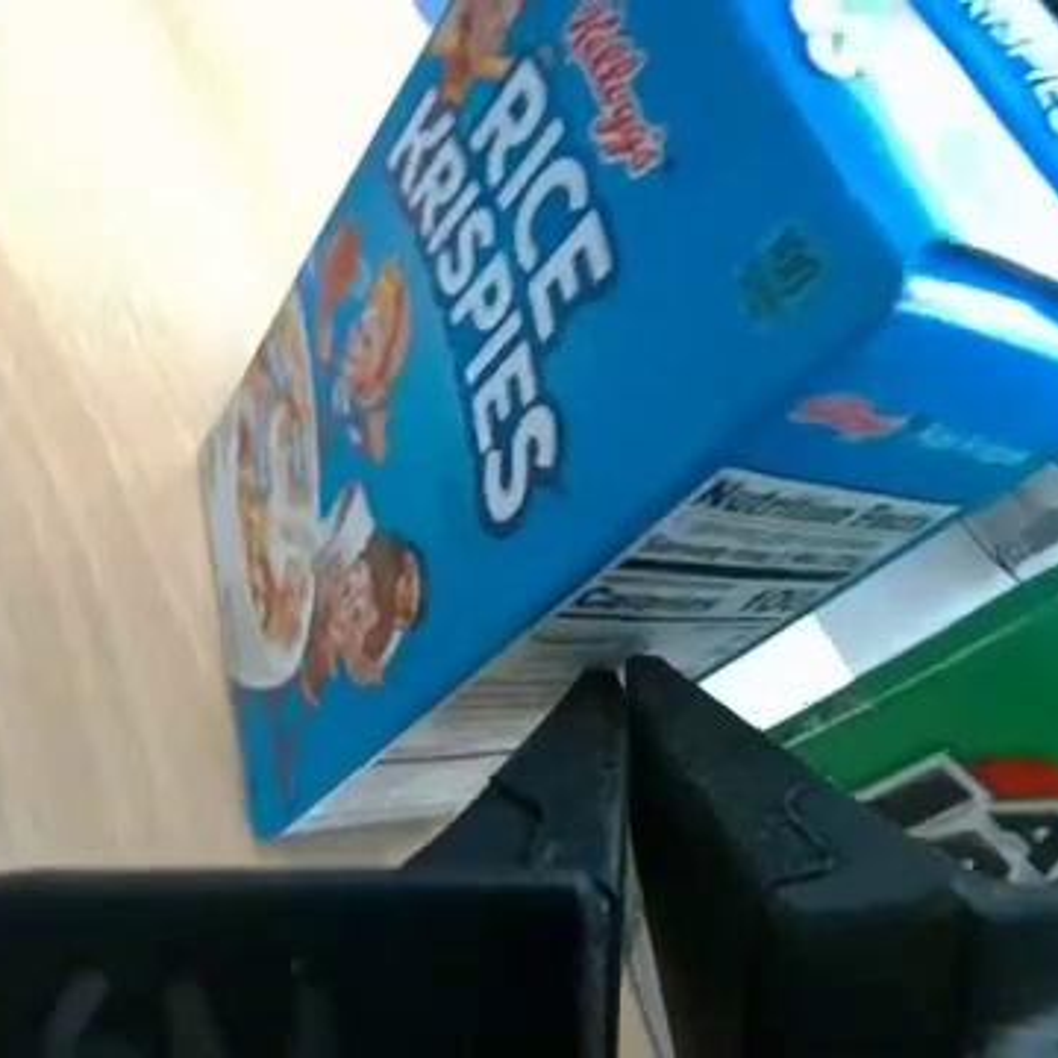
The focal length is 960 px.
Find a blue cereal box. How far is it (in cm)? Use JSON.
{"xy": [706, 321], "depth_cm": 7.7}
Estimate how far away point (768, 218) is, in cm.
7.3
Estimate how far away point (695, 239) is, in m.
0.078
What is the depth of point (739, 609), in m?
0.102
